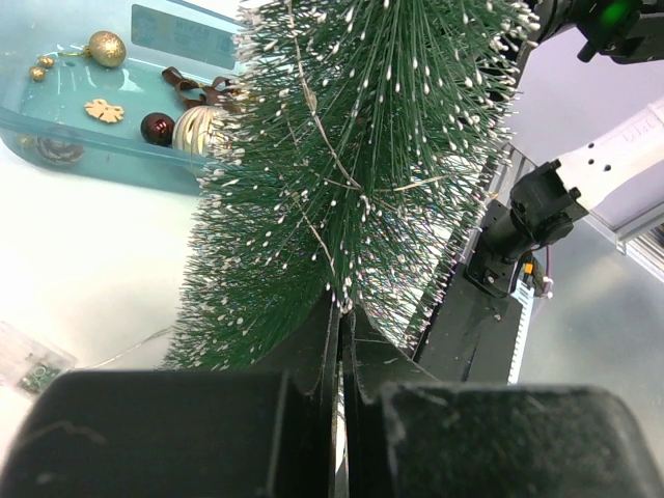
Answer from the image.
- the surface at (170,281) → the surface at (439,159) length: 32.0 cm.
- viewer distance to the surface at (170,281): 38.1 cm.
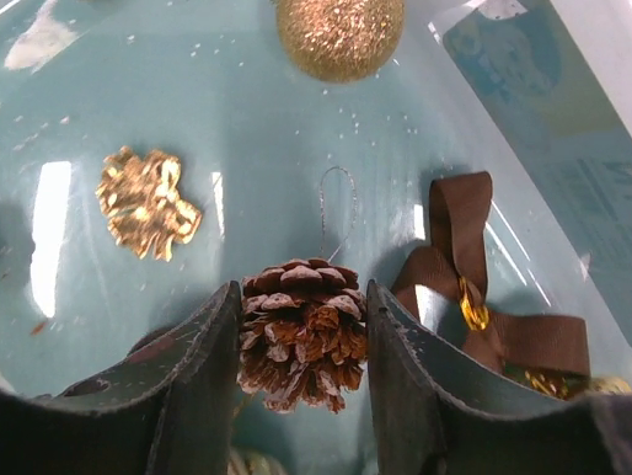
- the surface at (531,263) → the surface at (178,299) length: 13.1 cm.
- viewer distance to the surface at (133,387): 6.9 cm.
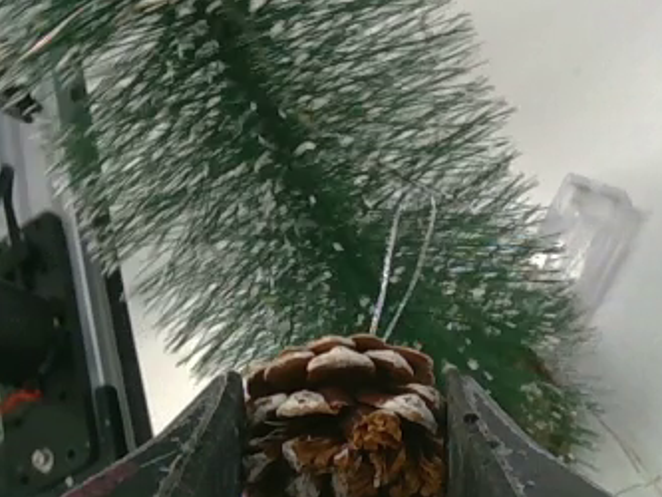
- the surface at (519,142) → the surface at (305,390) length: 31.8 cm.
- viewer distance to the surface at (519,142): 42.2 cm.
